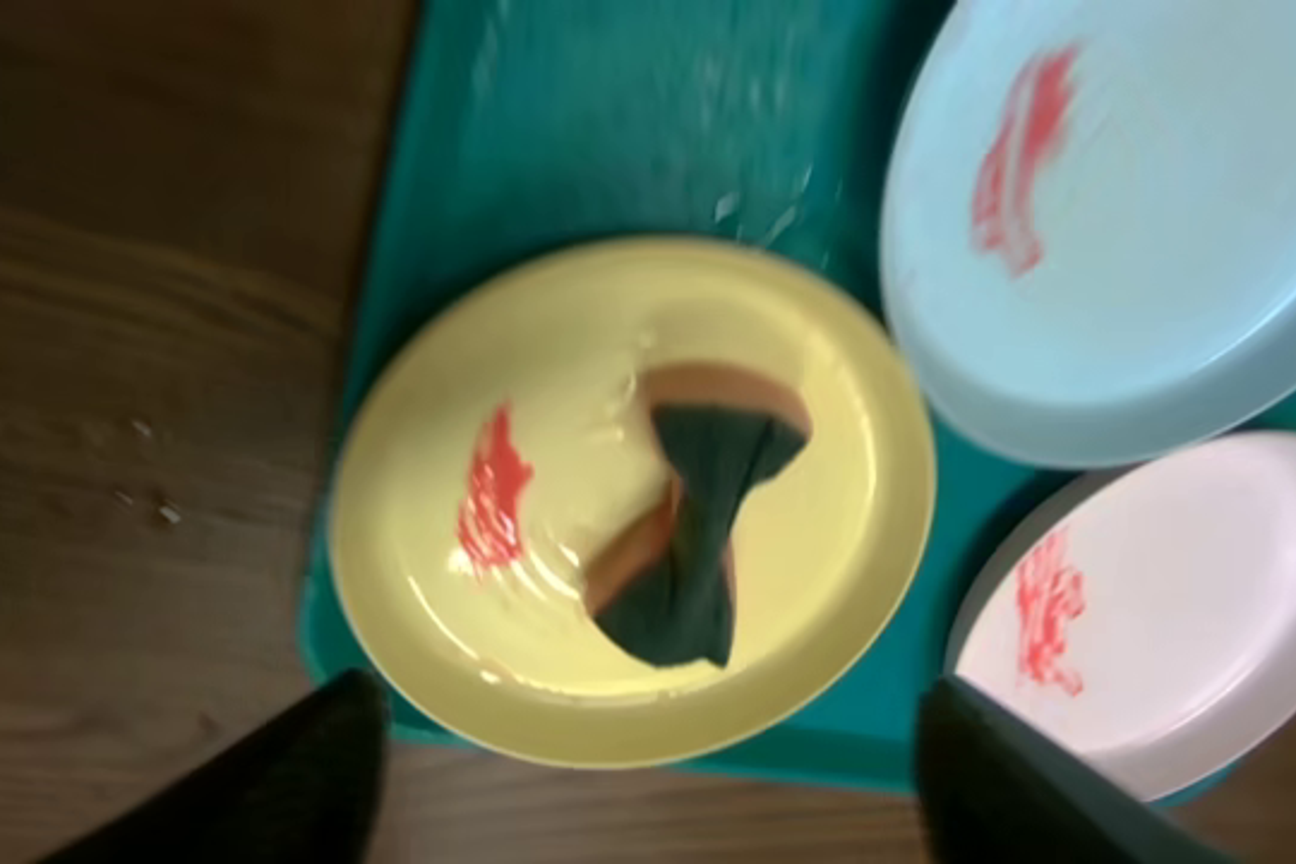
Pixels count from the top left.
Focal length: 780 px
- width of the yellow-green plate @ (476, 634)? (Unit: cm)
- 18.6 cm.
